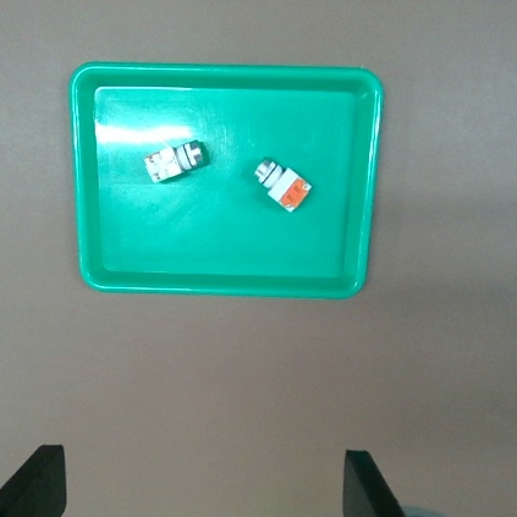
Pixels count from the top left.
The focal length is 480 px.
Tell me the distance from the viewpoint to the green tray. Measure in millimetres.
approximately 568 millimetres
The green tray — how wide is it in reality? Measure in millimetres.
approximately 334 millimetres
